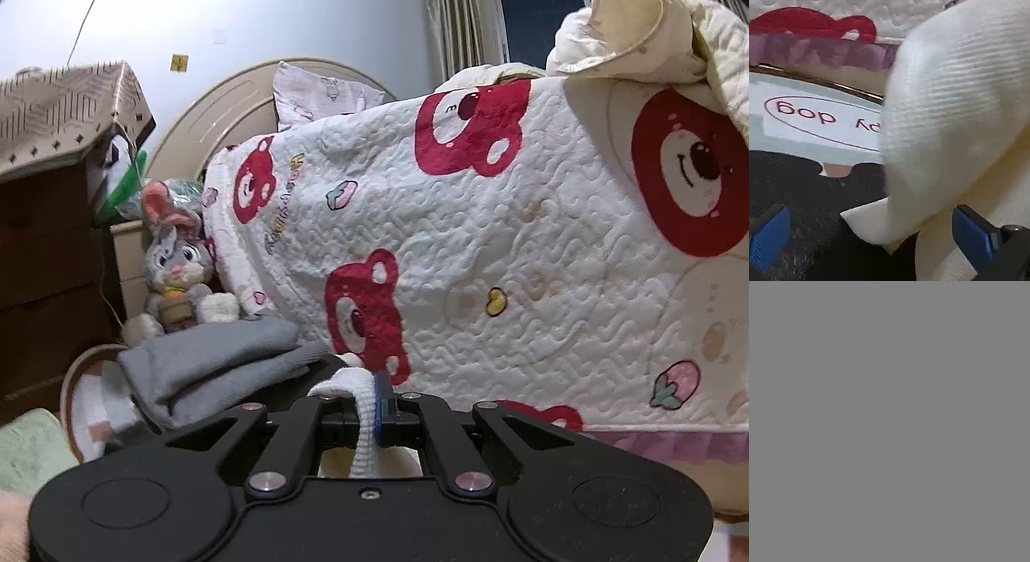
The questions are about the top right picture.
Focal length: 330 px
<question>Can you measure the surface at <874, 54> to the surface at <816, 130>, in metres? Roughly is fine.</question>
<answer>They're about 0.17 metres apart.</answer>
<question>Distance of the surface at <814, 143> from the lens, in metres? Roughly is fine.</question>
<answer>Approximately 0.38 metres.</answer>
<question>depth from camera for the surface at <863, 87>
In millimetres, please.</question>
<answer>The camera is 539 millimetres from the surface at <863, 87>.</answer>
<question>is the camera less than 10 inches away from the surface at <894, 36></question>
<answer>No</answer>
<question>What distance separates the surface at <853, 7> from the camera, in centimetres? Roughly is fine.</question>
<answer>44 centimetres.</answer>
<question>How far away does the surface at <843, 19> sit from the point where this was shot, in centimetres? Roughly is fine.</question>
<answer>I'd estimate 45 centimetres.</answer>
